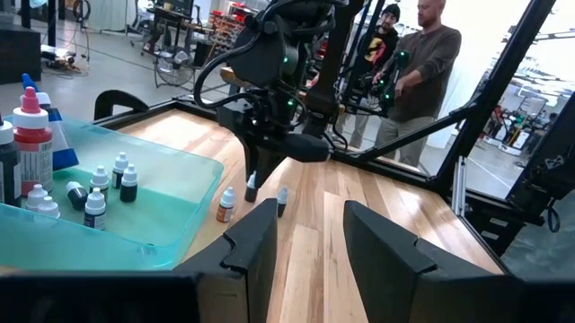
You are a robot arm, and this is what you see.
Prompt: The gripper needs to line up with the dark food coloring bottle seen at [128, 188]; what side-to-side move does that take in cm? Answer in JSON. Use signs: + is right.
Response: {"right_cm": -20.8}

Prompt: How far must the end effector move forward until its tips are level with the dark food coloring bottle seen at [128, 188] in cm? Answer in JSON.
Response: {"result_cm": 22.6}

